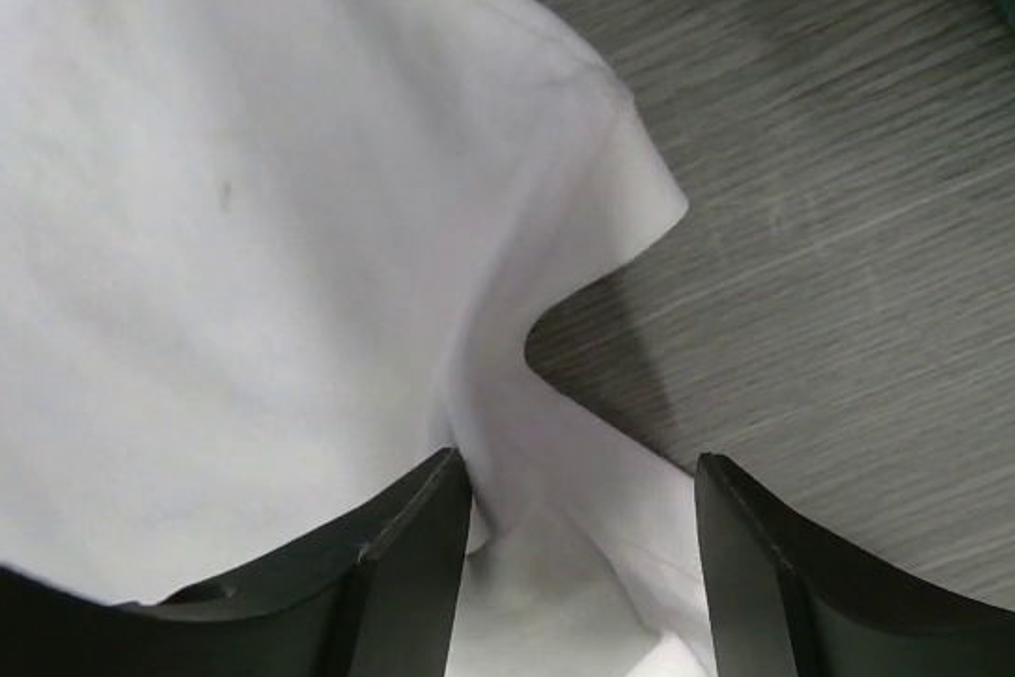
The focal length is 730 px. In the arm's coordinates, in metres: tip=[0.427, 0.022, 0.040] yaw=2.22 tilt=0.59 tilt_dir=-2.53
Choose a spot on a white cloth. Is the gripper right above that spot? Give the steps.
White cloth: pixel (305, 168)
Where the gripper would land: (578, 431)
Error right in the picture ≈ -0.057 m
Error up in the picture ≈ 0.059 m
Picture right, in the arm's axes = (cos(yaw), sin(yaw)) = (cos(2.22), sin(2.22)) = (-0.605, 0.797)
Picture up, in the arm's axes = (-sin(yaw), cos(yaw)) = (-0.797, -0.605)
Move = error right · picture right + error up · picture up = -0.057 · (-0.605, 0.797) + 0.059 · (-0.797, -0.605) = (-0.013, -0.081) m
New position = tip + move = (0.427, 0.022) + (-0.013, -0.081) = (0.414, -0.059) m
Distance to move = √((-0.013)² + (-0.081)²) = 0.082 m
Lined up (within 0.02 m)? 0.082 ≥ 0.02, so no
